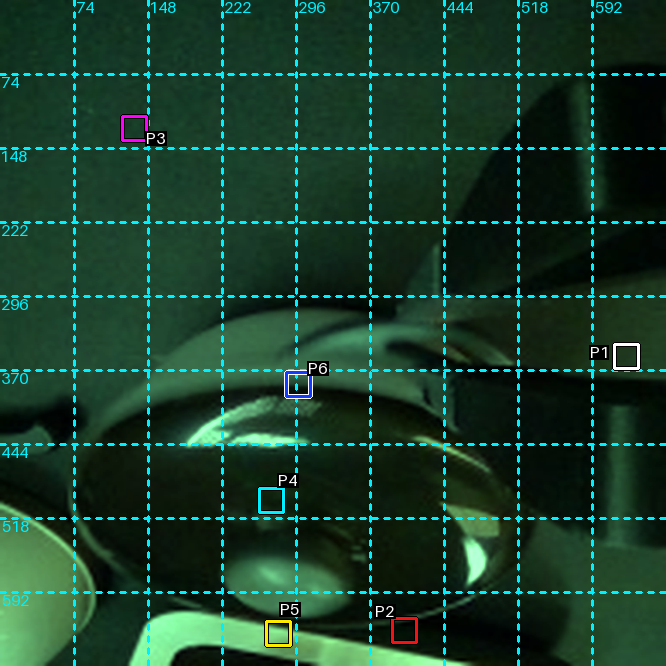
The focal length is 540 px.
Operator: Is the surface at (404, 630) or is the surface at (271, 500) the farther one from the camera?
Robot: the surface at (404, 630)
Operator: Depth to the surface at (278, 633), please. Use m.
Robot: 0.247m
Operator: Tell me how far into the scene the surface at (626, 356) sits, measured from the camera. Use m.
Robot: 0.208m
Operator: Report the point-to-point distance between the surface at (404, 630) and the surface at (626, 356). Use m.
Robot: 0.164m
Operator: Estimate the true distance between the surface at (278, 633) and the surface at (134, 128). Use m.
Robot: 0.223m
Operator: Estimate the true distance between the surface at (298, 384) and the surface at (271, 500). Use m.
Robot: 0.033m
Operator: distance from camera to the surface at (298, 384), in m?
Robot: 0.135m
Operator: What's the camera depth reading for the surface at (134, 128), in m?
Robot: 0.191m
